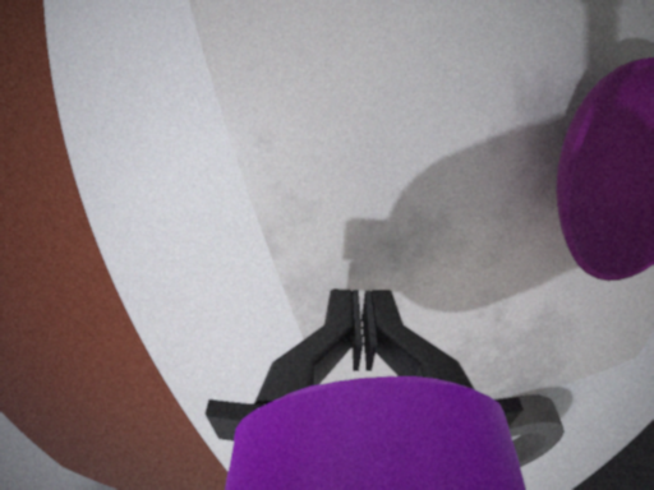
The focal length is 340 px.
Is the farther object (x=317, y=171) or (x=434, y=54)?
(x=317, y=171)

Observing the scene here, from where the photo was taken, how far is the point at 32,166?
85.8 cm

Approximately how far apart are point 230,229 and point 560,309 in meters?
0.170

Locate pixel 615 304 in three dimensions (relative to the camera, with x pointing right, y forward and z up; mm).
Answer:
(171, 148, -35)

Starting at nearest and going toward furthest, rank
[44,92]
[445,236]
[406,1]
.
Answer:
[406,1], [445,236], [44,92]

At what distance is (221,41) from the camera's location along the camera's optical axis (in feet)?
0.312

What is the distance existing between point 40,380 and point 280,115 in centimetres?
278.3

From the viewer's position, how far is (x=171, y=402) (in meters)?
1.530

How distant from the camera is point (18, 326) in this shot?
53.50 inches

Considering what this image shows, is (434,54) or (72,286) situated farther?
(72,286)

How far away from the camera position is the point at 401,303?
0.490 ft

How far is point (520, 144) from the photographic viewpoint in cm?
10.8

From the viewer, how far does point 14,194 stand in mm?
917

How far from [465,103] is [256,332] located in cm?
13.9

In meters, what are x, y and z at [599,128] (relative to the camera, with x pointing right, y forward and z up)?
(0.107, 0.097, 0.046)

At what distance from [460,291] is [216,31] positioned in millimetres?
144

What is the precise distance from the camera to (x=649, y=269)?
0.441 feet
